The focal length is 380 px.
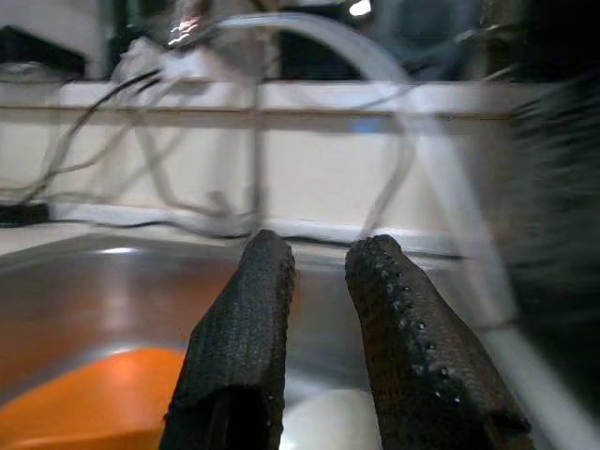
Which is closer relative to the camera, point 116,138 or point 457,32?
point 457,32

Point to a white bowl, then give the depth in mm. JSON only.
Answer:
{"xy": [319, 416], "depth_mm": 370}

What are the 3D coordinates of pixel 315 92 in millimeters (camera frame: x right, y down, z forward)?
(22, -169, 495)

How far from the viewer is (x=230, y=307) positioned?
0.224ft

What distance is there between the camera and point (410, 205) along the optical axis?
511 millimetres

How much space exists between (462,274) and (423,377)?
421 mm

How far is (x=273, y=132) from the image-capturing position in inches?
21.22

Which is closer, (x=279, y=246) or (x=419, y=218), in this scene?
(x=279, y=246)

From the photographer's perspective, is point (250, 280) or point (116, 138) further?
point (116, 138)

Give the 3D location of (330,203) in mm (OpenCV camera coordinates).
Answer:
(46, -23, 544)

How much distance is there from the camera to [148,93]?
552 mm

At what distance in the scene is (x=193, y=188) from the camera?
1.956 feet

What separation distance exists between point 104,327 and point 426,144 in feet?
1.630

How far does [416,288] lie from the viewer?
73 mm

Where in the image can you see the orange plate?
[85, 404]

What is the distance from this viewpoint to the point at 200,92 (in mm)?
533

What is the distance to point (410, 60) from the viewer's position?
1.684ft

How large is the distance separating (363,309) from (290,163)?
468mm

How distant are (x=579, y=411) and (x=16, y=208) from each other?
747mm
